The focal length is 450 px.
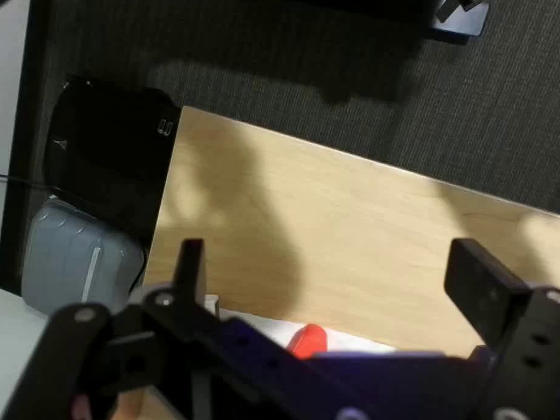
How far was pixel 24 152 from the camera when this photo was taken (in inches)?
53.98

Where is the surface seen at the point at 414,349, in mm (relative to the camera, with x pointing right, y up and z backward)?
(162, -170, -557)

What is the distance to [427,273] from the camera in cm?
53.6

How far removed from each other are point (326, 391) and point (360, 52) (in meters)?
1.234

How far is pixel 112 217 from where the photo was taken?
116.8 centimetres

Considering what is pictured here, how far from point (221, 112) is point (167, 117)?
0.740 ft

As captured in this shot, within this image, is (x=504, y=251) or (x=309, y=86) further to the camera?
(x=309, y=86)

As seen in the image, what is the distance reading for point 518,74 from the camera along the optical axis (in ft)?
3.849

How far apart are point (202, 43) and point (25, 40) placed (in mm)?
519

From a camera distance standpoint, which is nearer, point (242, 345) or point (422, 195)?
point (242, 345)

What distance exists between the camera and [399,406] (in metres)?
0.085

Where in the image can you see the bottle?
(212,303)

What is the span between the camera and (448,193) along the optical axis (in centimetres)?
51.4

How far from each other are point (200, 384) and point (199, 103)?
50.08 inches

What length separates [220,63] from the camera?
126.5 cm

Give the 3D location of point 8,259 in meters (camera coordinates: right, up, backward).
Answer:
(-0.906, -0.166, -1.427)

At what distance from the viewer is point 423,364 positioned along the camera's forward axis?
98mm

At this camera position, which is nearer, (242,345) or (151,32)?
(242,345)
